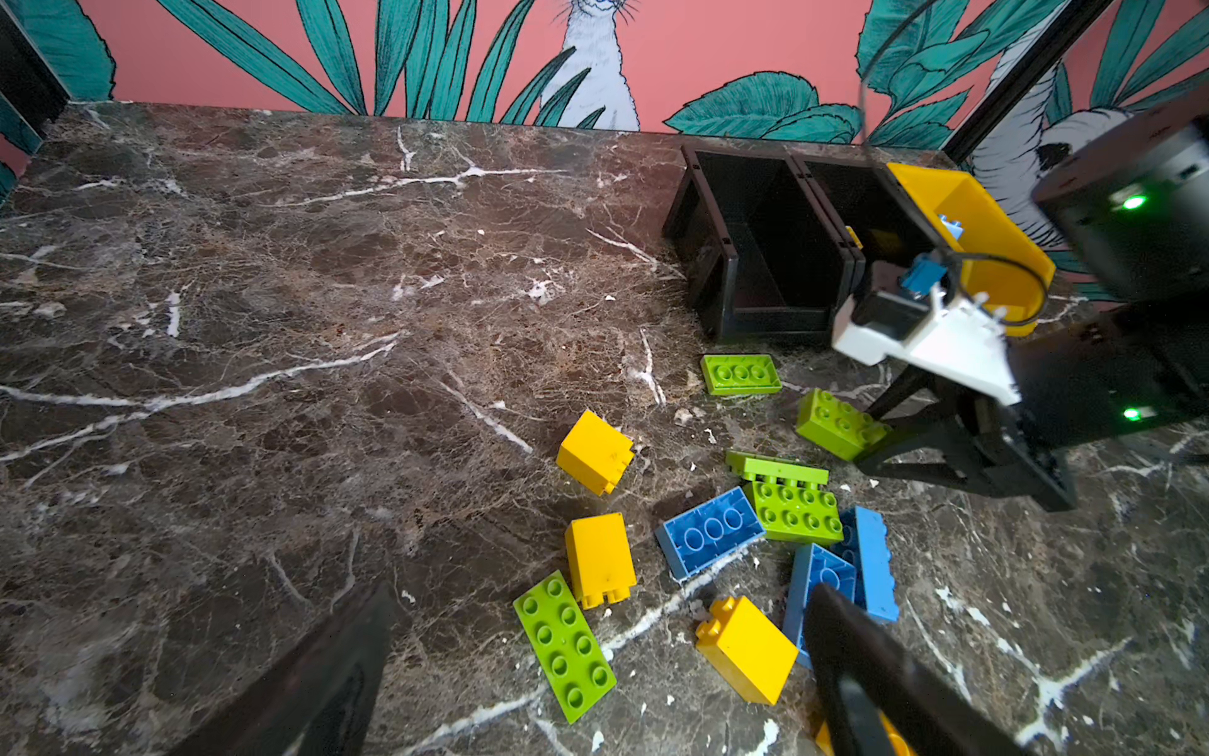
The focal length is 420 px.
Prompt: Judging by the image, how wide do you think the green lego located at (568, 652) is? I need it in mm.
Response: 31 mm

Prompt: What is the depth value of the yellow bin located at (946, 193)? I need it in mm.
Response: 496 mm

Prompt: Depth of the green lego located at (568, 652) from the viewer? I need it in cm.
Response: 23.6 cm

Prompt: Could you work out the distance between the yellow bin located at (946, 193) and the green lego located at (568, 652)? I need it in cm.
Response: 60.4 cm

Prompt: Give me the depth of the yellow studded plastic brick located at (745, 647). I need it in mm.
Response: 235 mm

